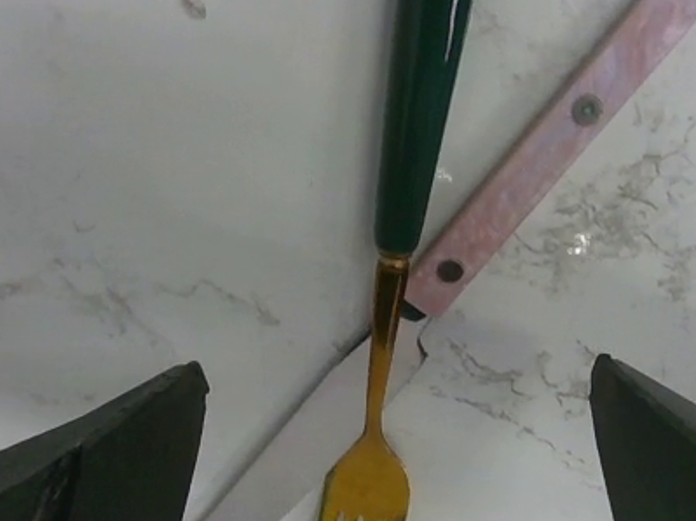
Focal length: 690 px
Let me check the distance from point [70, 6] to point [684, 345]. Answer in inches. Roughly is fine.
6 in
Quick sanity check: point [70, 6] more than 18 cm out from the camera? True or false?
False
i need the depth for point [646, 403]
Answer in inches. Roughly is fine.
4 in
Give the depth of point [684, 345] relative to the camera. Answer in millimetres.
173 mm
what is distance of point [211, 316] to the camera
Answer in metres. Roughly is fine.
0.17 m
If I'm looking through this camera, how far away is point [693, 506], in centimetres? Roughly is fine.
9 cm
